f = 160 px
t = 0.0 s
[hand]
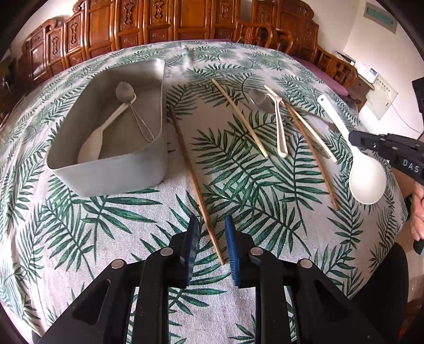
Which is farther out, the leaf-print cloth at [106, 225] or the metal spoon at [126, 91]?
the metal spoon
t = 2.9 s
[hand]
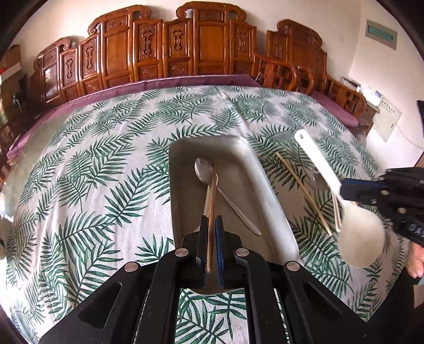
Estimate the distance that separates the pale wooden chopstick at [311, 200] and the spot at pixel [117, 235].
307 millimeters
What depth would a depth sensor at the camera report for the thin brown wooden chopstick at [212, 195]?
224 millimeters
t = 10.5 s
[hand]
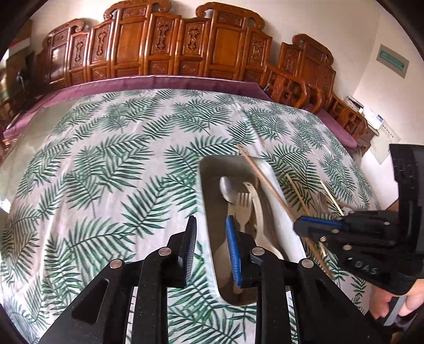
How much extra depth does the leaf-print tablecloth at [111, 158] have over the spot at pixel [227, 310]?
112 millimeters
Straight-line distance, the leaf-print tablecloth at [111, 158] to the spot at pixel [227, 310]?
319 millimeters
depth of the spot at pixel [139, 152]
297 millimeters
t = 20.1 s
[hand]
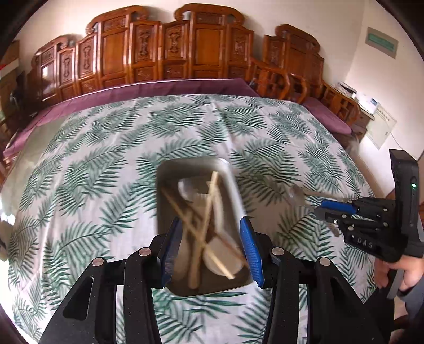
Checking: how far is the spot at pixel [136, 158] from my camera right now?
328 millimeters
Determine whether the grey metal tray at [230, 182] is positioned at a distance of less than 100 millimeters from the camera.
no
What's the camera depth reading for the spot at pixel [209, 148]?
370 millimeters
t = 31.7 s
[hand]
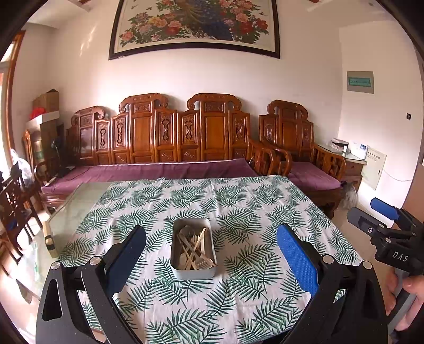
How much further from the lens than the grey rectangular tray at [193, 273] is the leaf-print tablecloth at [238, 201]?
367 millimeters
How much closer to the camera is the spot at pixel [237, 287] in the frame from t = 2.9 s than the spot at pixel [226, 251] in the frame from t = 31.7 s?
410 millimeters
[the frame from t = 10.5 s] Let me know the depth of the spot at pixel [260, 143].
385 millimeters
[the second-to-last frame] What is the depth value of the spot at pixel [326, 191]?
332 millimeters
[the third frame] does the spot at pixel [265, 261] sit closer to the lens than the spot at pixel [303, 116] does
yes
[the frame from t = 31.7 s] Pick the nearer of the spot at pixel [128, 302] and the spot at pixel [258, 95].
the spot at pixel [128, 302]
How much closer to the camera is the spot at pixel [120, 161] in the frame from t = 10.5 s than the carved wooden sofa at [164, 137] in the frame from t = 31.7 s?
1181 millimeters
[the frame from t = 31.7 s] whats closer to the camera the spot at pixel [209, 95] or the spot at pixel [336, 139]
the spot at pixel [209, 95]
